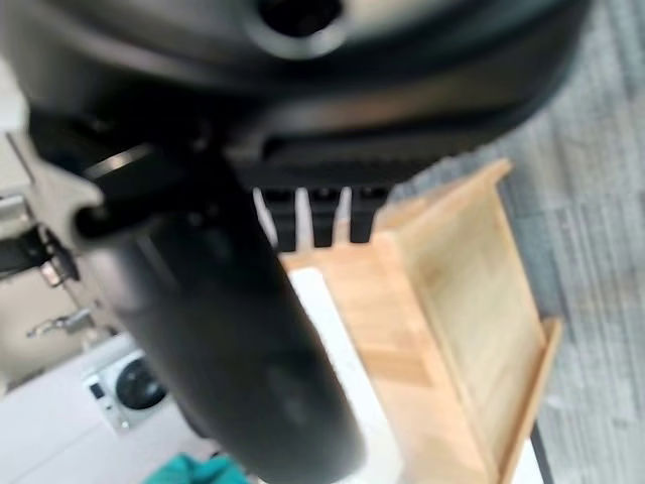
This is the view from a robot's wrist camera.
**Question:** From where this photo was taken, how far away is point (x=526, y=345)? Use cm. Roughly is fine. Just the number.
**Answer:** 51

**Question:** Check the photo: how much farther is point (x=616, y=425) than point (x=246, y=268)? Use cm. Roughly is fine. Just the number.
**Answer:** 56

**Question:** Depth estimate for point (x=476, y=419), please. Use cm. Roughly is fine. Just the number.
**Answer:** 38

